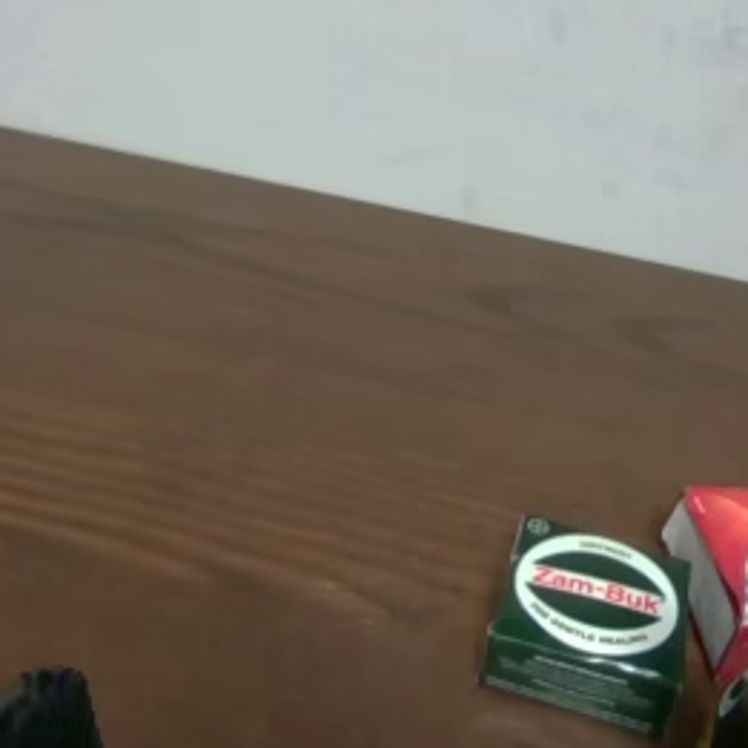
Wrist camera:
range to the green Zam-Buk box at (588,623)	29.7cm
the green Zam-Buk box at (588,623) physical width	5.9cm
